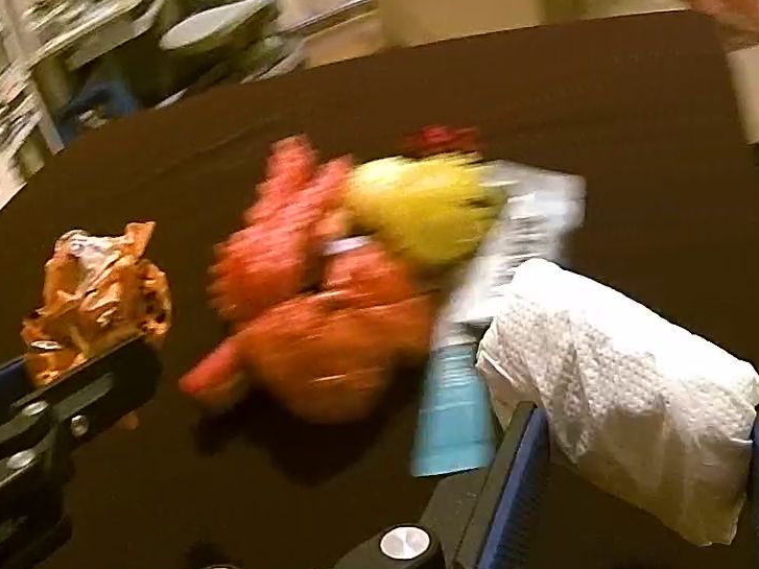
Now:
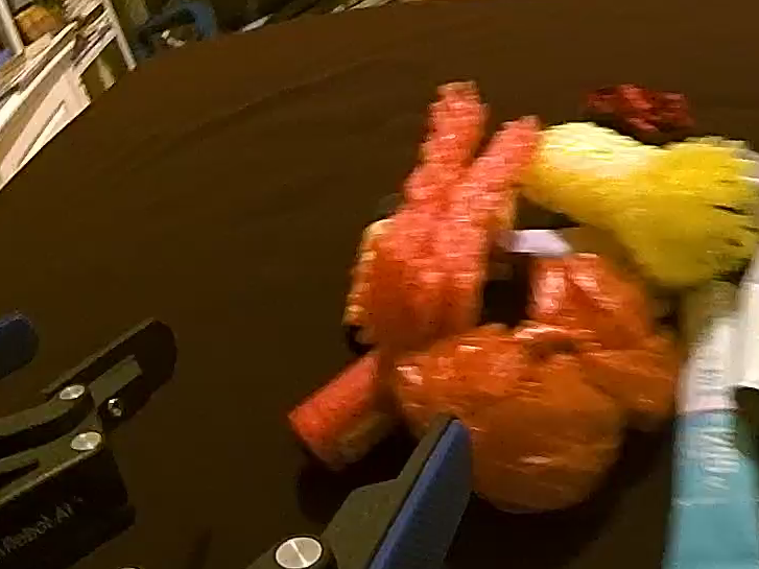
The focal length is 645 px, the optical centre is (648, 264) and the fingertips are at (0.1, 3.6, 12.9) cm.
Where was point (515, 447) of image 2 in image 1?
[309, 372]
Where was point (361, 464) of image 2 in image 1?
[236, 410]
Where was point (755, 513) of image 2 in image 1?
[478, 411]
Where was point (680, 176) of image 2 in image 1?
[429, 183]
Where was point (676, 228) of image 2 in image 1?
[427, 220]
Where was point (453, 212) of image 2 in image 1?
[280, 224]
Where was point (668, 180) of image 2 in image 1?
[421, 186]
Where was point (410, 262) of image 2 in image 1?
[246, 258]
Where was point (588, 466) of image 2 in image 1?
[364, 385]
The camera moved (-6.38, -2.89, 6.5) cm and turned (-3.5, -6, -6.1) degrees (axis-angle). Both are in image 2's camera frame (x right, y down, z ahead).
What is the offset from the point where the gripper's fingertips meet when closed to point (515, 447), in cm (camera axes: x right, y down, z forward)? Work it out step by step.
In image 1: (309, 372)
Lens distortion: noticeable, but triangulation still works here
Without the rotation = (309, 372) rotated by (3.5, 6, 6.1) degrees = (386, 297)
Disparity in y = 297 - 447 = -150 px
Pixels from centre = 297 - 264 = 33 px
Depth = (focal length × move down - pixels from centre × move ahead) / disparity = (645 × (-2.89) - 33 × 6.5) / (-150) = (-1864.05 - 214.5) / (-150) = -2078.55 / (-150) = 13.9 cm
Right of the camera ≈ -3.0 cm
Down from the camera ≈ 4.1 cm
Offset = (right, down, depth) - fingertips = (-3.0, 4.1, 13.9) - (0.1, 3.6, 12.9) = (-3.1, 0.5, 1.0) cm
Is that point where the fingertips would close? maybe
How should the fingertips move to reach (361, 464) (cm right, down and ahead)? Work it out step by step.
In image 1: (236, 410)
Lens distortion: noticeable, but triangulation still works here
Without the rotation = (236, 410) rotated by (3.5, 6, 6.1) degrees = (319, 324)
Disparity in y = 324 - 464 = -140 px
Pixels from centre = 324 - 264 = 60 px
Depth = (focal length × move down - pixels from centre × move ahead) / disparity = (645 × (-2.89) - 60 × 6.5) / (-140) = (-1864.05 - 390) / (-140) = -2254.05 / (-140) = 16.1 cm
Right of the camera ≈ -8.0 cm
Down from the camera ≈ 5.6 cm
Offset = (right, down, depth) - fingertips = (-8.0, 5.6, 16.1) - (0.1, 3.6, 12.9) = (-8.1, 2.0, 3.2) cm
Is that point where the fingertips would close? no
